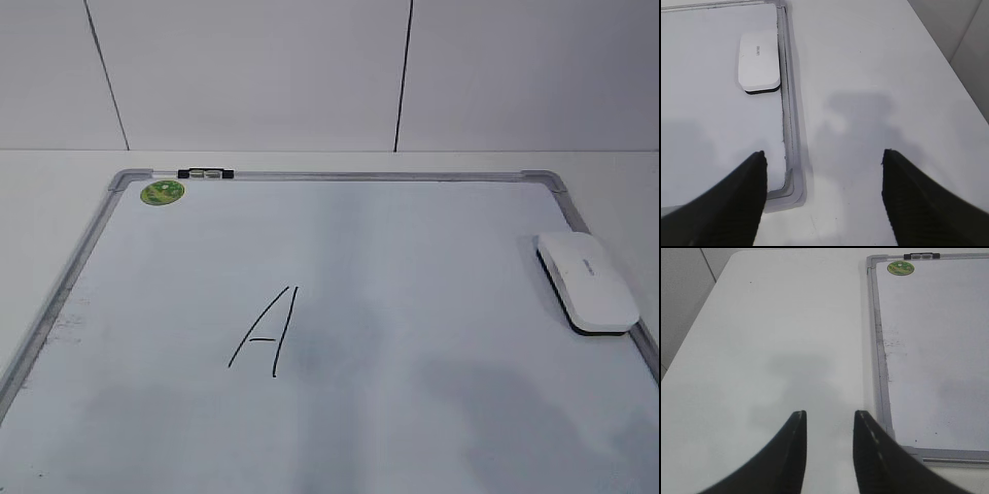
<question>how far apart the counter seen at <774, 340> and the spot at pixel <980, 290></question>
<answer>392 millimeters.</answer>
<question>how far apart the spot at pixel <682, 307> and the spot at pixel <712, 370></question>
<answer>283 millimeters.</answer>
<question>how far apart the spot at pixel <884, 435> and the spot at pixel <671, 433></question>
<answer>351 millimeters.</answer>
